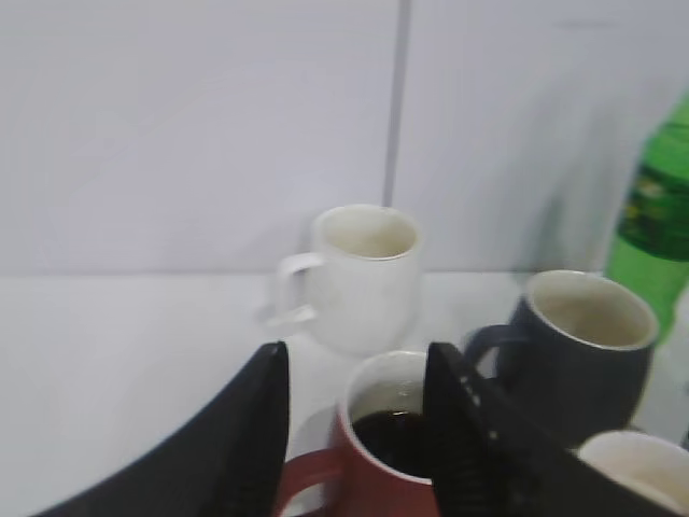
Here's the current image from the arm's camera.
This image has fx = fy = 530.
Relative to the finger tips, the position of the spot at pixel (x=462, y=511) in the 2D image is lower.
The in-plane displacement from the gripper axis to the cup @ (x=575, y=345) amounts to 12.7 cm to the right and 8.8 cm down.
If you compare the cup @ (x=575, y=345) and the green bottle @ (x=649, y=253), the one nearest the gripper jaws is the cup.
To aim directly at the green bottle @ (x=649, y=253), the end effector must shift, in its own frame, down.
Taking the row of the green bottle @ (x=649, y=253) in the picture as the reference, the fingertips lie below it.
